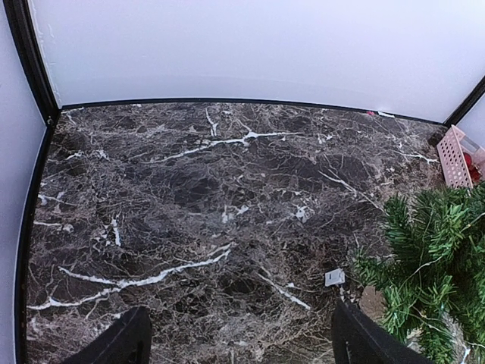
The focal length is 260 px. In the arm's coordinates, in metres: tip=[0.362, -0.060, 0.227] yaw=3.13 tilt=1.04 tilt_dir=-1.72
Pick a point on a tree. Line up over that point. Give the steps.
Tree: at (418, 297)
Going straight down, the gripper lands at: (201, 333)
Offset right in the picture ≈ 0.179 m
Offset up in the picture ≈ 0.007 m
Picture right, in the arm's axes = (cos(yaw), sin(yaw)) = (cos(3.13), sin(3.13)) = (-1.000, 0.012)
Picture up, in the arm's axes = (-sin(yaw), cos(yaw)) = (-0.012, -1.000)
Move = offset right × picture right + offset up × picture up = 0.179 × (-1.000, 0.012) + 0.007 × (-0.012, -1.000) = (-0.179, -0.005) m
Goal = tip + move = (0.362, -0.060) + (-0.179, -0.005) = (0.183, -0.065) m
Length of the move = √((-0.179)² + (-0.005)²) = 0.179 m
Already lined up (within 0.02 m)? 0.179 ≥ 0.02, so no
